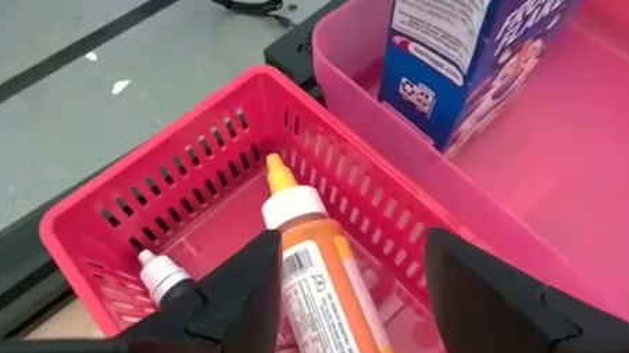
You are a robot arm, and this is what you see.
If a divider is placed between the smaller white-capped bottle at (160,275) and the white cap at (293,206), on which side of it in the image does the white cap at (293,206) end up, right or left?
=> Right.
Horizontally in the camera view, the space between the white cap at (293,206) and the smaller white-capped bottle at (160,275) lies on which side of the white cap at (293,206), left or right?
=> Left.
